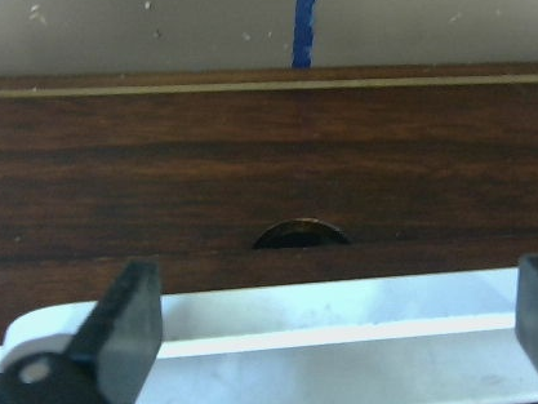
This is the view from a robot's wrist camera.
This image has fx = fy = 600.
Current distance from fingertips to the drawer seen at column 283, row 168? Roughly 9.7 centimetres.
